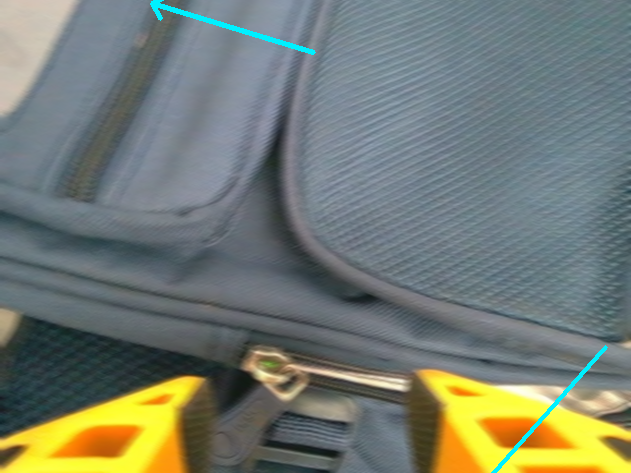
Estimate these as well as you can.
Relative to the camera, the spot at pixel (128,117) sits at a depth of 10.8 centimeters.
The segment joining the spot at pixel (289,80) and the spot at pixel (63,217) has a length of 6.5 centimeters.
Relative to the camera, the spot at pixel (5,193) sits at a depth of 9.4 centimeters.
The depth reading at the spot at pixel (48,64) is 10.6 centimeters.
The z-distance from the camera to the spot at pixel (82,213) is 9.6 centimeters.
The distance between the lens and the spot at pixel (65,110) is 10.4 centimeters.
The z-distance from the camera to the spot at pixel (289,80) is 11.3 centimeters.
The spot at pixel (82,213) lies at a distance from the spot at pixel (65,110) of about 2.8 centimeters.
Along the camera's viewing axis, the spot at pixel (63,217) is 9.5 centimeters out.
